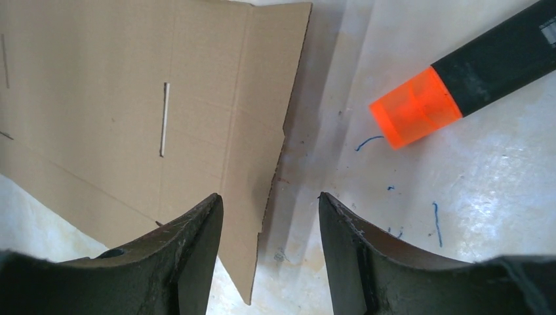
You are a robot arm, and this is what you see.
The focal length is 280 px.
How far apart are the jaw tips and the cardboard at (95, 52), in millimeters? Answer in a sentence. The cardboard at (95, 52) lies roughly 216 millimeters from the fingertips.
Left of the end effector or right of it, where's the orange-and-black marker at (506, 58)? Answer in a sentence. Horizontally, the orange-and-black marker at (506, 58) is offset from the gripper to the right.
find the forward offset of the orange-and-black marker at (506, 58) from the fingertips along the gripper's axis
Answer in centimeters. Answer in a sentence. The along-axis distance from the fingertips to the orange-and-black marker at (506, 58) works out to 2.0 centimeters.
